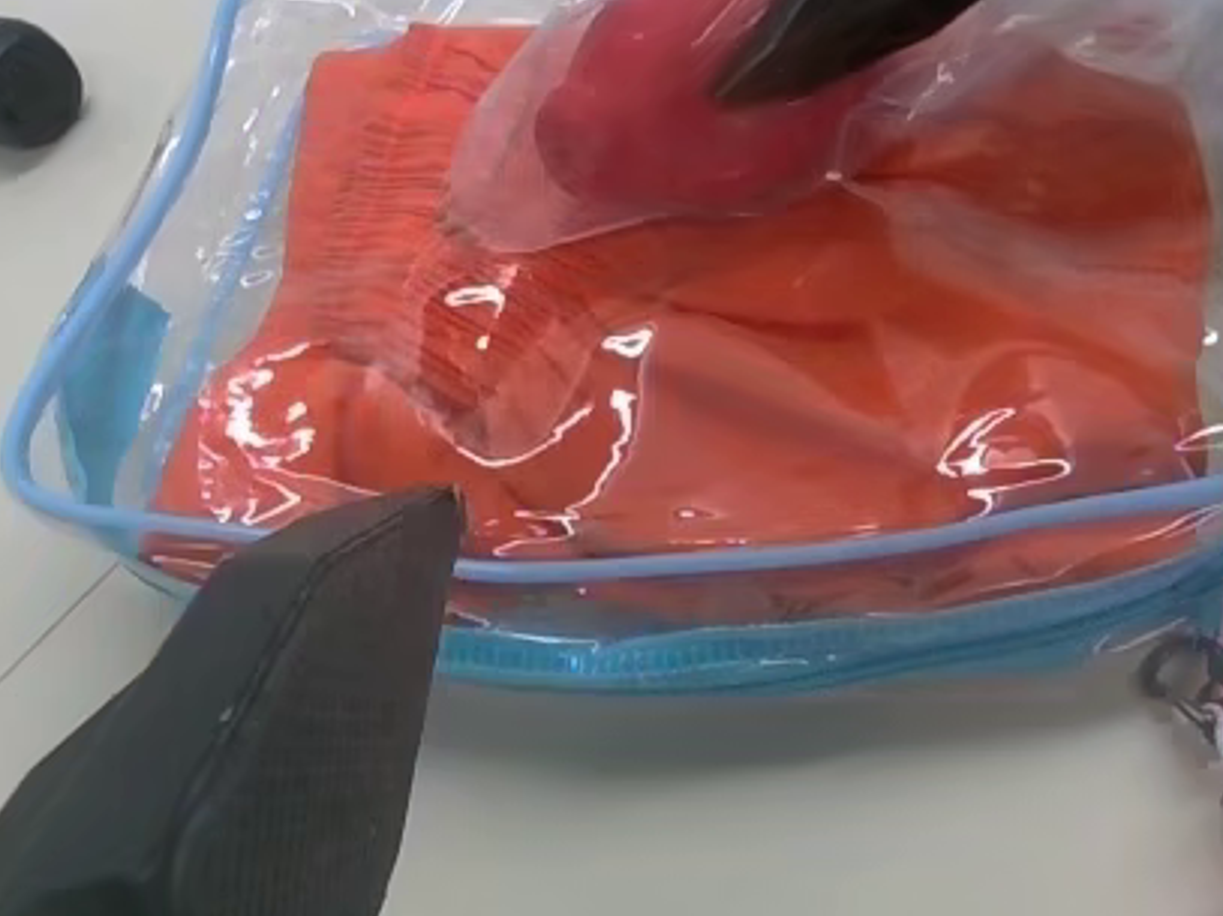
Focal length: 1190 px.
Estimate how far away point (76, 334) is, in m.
0.231
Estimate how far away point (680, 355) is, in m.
0.213
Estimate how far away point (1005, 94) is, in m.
0.240
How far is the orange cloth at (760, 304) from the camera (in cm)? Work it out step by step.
Physical size ~ 17.6 cm
Edges: (279, 281), (1201, 327)
Apparent size = sqrt((1201 - 279)**2 + (327 - 281)**2) = 923 px
Distance from the camera = focal length * physical size / apparent size = 1190 * 17.6 / 923 = 22.7 cm
